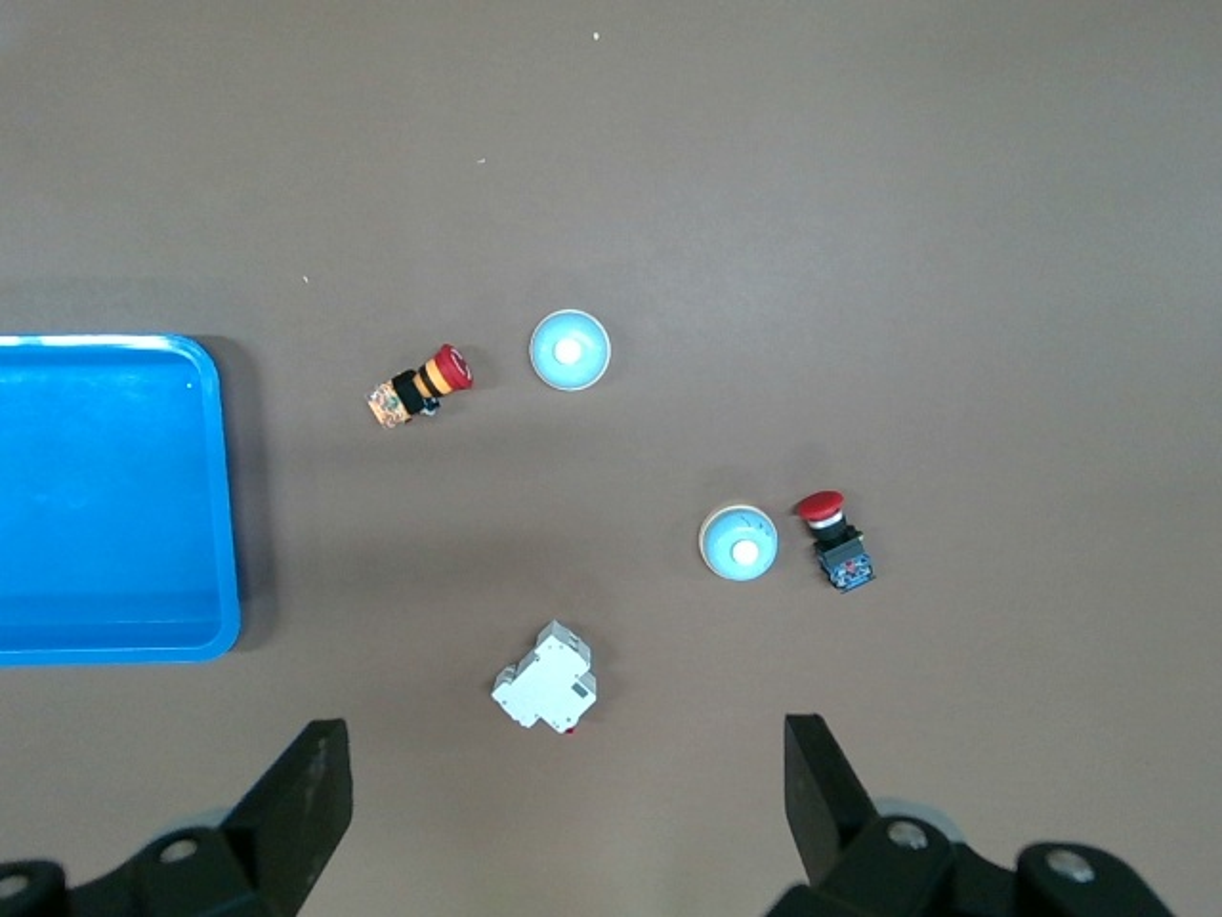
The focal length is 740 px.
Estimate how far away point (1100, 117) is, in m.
0.576
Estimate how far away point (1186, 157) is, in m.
0.582
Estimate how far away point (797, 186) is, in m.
0.580
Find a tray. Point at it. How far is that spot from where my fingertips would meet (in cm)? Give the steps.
Where the fingertips would meet: at (566, 730), depth ≈ 16.4 cm
Tray: at (117, 526), depth ≈ 60.7 cm
Forward = object depth - fingertip depth = 60.7 - 16.4 = 44.3 cm
Right of the fingertips ≈ -40.2 cm
Down from the fingertips ≈ -0.6 cm
Distance = sqrt(forward^2 + right^2 + down^2) = sqrt(44.3^2 + (-40.2)^2 + (-0.6)^2) = 59.8 cm
